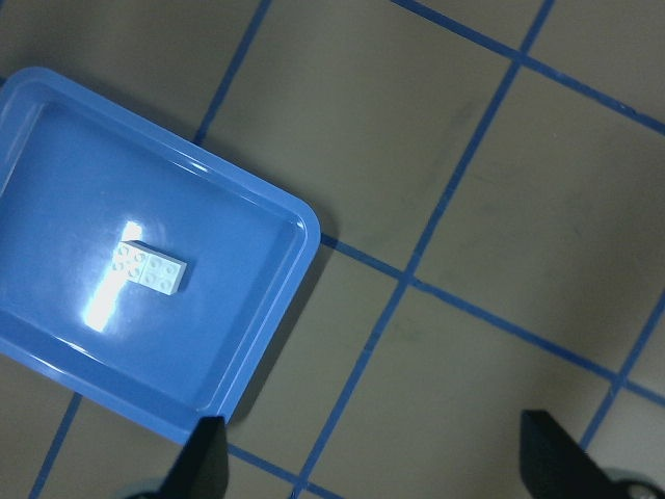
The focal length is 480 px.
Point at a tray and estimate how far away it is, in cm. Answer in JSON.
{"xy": [96, 179], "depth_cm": 47.8}
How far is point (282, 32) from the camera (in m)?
0.464
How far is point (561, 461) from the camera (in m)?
0.119
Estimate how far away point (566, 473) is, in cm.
11.5
